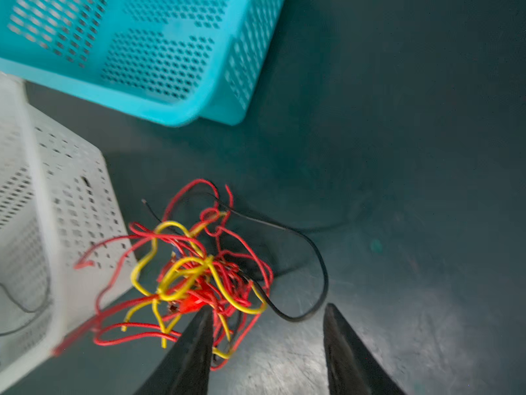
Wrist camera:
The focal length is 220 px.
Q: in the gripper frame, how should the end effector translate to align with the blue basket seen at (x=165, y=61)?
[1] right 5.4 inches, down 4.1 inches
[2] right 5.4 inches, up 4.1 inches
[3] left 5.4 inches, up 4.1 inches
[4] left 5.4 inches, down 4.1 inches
3
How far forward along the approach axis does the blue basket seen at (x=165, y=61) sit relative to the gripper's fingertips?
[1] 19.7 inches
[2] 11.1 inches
2
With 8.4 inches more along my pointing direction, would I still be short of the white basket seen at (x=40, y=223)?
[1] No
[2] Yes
1
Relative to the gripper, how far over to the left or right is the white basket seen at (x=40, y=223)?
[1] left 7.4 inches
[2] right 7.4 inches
1
